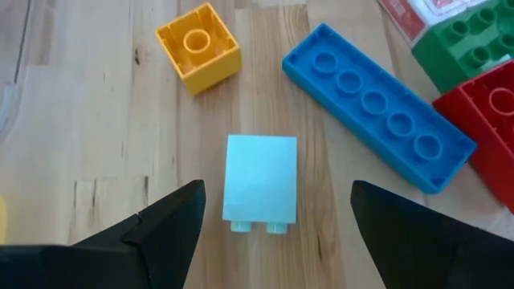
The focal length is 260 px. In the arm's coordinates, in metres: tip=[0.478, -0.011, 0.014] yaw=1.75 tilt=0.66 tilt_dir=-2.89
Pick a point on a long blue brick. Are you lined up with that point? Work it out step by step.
Long blue brick: pixel (376, 118)
Spot straight below the gripper: (282, 193)
Error right in the image ≈ 0.048 m
Error up in the image ≈ 0.038 m
Image right, in the arm's axes = (cos(yaw), sin(yaw)) = (cos(1.75), sin(1.75)) = (-0.178, 0.984)
Image up, in the arm's axes = (-sin(yaw), cos(yaw)) = (-0.984, -0.178)
Move = error right * image right + error up * image up = 0.048 * (-0.178, 0.984) + 0.038 * (-0.984, -0.178) = (-0.046, 0.040) m
Goal = tip + move = (0.478, -0.011) + (-0.046, 0.040) = (0.432, 0.029) m
Length of the move = sqrt((-0.046)^2 + 0.040^2) = 0.061 m
Lined up (within 0.02 m)? 0.061 >= 0.02, so no
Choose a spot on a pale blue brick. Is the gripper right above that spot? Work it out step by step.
Pale blue brick: pixel (261, 184)
Spot straight below the gripper: (282, 193)
Error right in the image ≈ -0.009 m
Error up in the image ≈ 0.005 m
Image right, in the arm's axes = (cos(yaw), sin(yaw)) = (cos(1.75), sin(1.75)) = (-0.178, 0.984)
Image up, in the arm's axes = (-sin(yaw), cos(yaw)) = (-0.984, -0.178)
Move = error right * image right + error up * image up = -0.009 * (-0.178, 0.984) + 0.005 * (-0.984, -0.178) = (-0.003, -0.010) m
Goal = tip + move = (0.478, -0.011) + (-0.003, -0.010) = (0.475, -0.021) m
Length of the move = sqrt((-0.003)^2 + (-0.010)^2) = 0.010 m
Lined up (within 0.02 m)? 0.010 < 0.02, so yes
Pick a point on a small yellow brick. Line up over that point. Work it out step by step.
Small yellow brick: pixel (197, 46)
Spot straight below the gripper: (282, 193)
Error right in the image ≈ -0.040 m
Error up in the image ≈ 0.074 m
Image right, in the arm's axes = (cos(yaw), sin(yaw)) = (cos(1.75), sin(1.75)) = (-0.178, 0.984)
Image up, in the arm's axes = (-sin(yaw), cos(yaw)) = (-0.984, -0.178)
Move = error right * image right + error up * image up = -0.040 * (-0.178, 0.984) + 0.074 * (-0.984, -0.178) = (-0.066, -0.053) m
Goal = tip + move = (0.478, -0.011) + (-0.066, -0.053) = (0.412, -0.064) m
Length of the move = sqrt((-0.066)^2 + (-0.053)^2) = 0.085 m
Lined up to begin with (within 0.02 m)? 0.085 >= 0.02, so no
